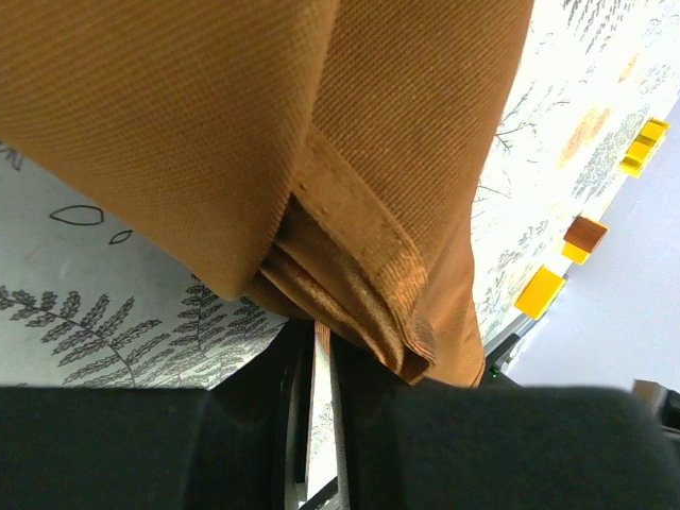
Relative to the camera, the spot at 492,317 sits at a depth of 42.8 centimeters.
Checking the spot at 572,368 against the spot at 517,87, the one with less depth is the spot at 517,87.
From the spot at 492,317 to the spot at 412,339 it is 35.4 centimeters.
